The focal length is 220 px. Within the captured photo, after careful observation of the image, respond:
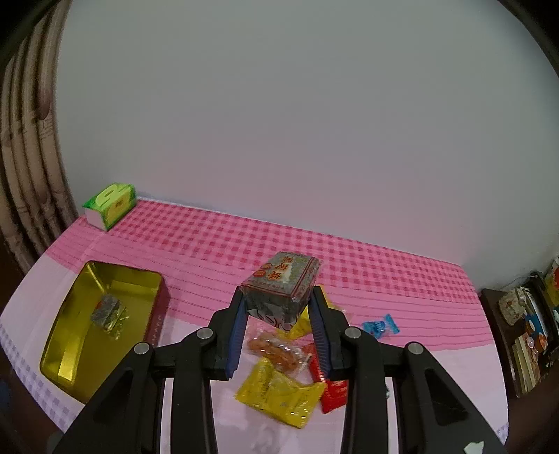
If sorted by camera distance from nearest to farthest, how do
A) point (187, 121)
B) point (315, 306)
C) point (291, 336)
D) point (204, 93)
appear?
1. point (315, 306)
2. point (291, 336)
3. point (204, 93)
4. point (187, 121)

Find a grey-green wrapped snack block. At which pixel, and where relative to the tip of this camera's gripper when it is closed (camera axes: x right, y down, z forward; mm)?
[281,290], offset (0, -11, -26)

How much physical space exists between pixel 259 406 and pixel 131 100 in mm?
673

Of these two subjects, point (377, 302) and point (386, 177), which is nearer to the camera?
point (377, 302)

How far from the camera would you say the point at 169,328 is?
28.1 cm

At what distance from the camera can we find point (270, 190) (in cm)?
48.2

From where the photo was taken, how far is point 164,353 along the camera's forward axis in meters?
0.07

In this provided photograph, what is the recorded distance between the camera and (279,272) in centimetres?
11.8

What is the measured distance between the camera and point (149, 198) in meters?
0.54

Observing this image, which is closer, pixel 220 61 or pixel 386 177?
pixel 220 61

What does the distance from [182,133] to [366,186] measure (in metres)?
0.43

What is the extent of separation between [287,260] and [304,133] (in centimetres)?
34.6

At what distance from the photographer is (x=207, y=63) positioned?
314 millimetres

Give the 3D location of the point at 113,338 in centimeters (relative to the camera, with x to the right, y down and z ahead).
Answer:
(-26.2, 16.1, 23.7)

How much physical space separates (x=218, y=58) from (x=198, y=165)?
0.26 m

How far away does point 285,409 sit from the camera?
205 millimetres

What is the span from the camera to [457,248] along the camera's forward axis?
1.594 feet

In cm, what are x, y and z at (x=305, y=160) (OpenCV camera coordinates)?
(5.6, -16.0, 42.9)
